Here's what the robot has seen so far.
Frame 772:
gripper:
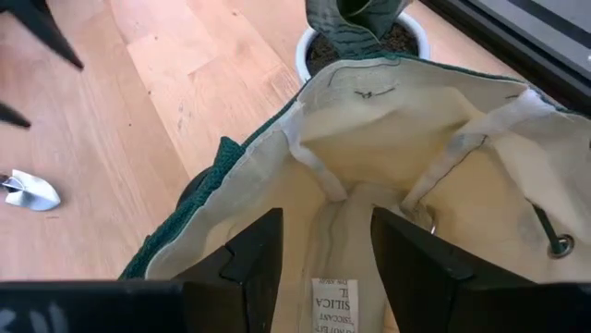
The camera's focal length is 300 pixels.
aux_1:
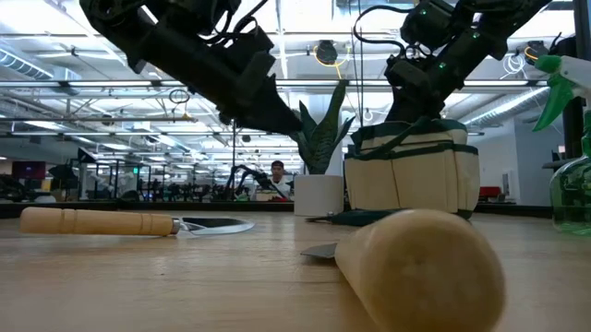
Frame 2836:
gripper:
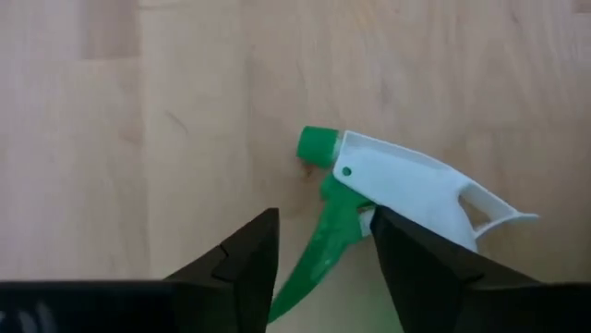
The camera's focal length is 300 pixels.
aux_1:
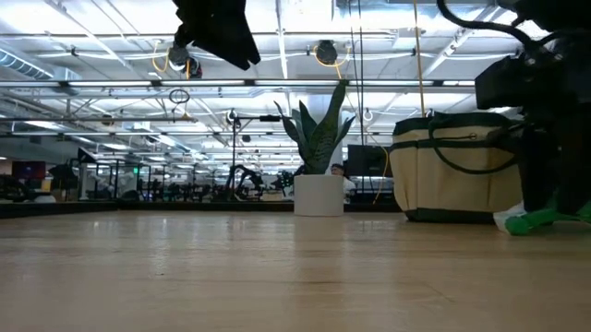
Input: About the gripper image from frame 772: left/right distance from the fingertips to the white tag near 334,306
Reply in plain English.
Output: Roughly 1.5 centimetres right for the white tag near 334,306.
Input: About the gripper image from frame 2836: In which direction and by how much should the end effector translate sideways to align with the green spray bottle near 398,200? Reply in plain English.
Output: About 2.4 centimetres right.
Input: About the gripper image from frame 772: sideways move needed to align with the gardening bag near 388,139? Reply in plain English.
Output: 3.3 centimetres right, approximately.
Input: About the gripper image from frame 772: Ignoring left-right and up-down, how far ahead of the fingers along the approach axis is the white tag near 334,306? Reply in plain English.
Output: 6.7 centimetres from the fingertips.
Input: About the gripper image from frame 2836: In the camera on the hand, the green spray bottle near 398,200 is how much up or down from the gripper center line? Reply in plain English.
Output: 0.9 centimetres up.
